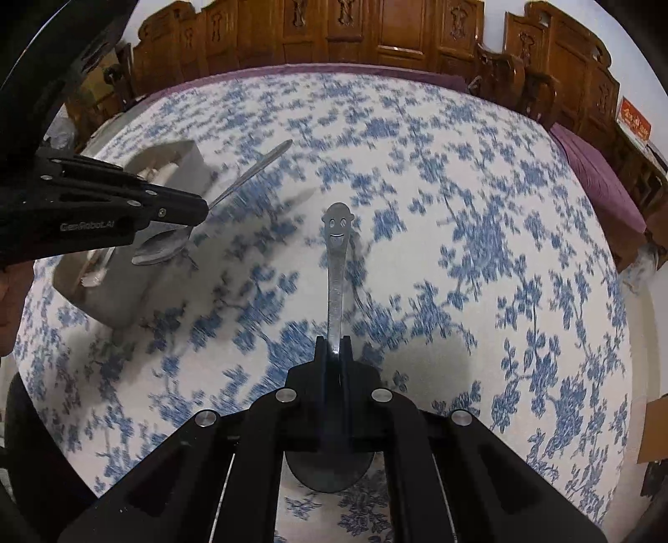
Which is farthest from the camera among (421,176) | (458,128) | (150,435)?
(458,128)

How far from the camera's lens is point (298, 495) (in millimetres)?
119

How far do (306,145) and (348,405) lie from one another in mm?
291

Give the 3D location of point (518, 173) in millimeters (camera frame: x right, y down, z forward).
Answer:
(250, -145, 256)

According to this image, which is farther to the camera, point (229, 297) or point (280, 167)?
point (280, 167)

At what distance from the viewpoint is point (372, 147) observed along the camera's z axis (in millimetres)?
274

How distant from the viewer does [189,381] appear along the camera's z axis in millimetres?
156

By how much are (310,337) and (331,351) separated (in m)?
0.055

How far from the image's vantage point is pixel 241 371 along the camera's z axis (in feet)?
0.524

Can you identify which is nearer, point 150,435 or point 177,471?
point 177,471

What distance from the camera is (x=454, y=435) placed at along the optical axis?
2.23 inches

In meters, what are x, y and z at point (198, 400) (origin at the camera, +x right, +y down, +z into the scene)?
(-0.094, 0.083, 0.149)

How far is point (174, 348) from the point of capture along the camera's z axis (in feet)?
0.550

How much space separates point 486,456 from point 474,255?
0.598ft

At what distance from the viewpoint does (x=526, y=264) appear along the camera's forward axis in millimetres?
190

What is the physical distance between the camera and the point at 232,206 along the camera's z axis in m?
0.235

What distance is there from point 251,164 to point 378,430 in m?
0.290
